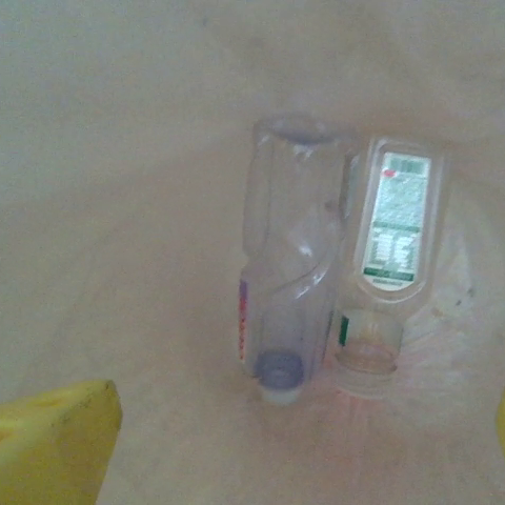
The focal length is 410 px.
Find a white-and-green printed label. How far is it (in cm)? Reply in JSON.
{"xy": [396, 226], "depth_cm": 23.2}
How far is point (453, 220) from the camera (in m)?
0.296
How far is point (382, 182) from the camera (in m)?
0.233
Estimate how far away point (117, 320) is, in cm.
27.1
